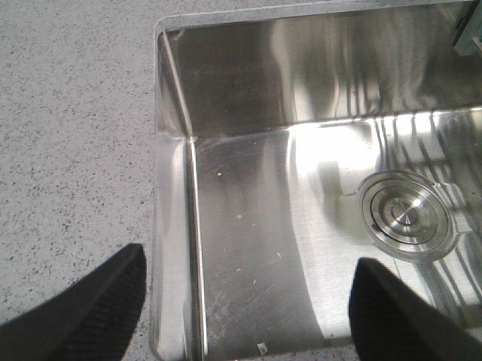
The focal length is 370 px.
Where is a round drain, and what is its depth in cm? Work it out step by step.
Location: (407, 217)
Edges: (385, 171), (427, 259)
Span in the image = √((427 − 385)² + (259 − 171)²) = 98 px
Physical span ≈ 13.1 cm
Depth = focal length × physical span / span in the image = 370 × 13.1 / 98 = 49.5 cm
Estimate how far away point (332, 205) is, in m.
0.514
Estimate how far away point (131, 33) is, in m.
0.393
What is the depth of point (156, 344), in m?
0.238
